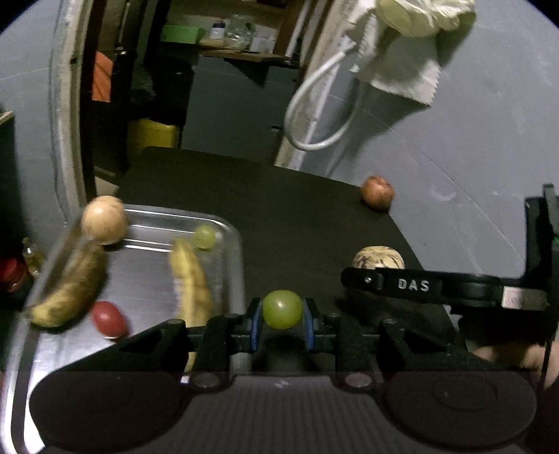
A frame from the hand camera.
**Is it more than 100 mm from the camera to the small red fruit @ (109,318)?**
Yes.

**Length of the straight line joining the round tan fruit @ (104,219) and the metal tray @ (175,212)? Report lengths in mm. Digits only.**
89

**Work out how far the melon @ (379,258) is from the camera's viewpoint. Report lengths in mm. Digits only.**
213

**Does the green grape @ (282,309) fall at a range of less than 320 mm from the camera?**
Yes.

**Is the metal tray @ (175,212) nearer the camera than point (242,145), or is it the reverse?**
metal tray @ (175,212)

